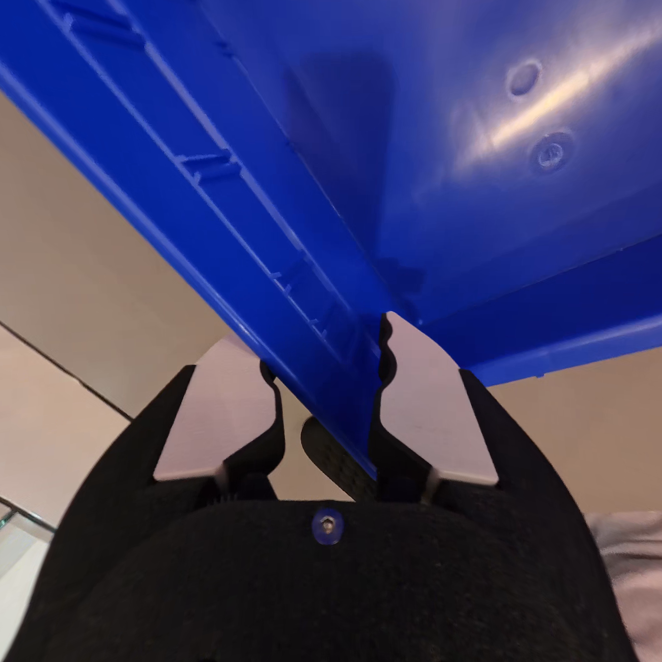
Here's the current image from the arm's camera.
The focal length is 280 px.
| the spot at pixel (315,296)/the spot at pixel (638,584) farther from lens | spot at pixel (638,584) |
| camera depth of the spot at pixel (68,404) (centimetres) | 202.6 |
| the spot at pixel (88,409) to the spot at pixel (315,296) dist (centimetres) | 274.4 |
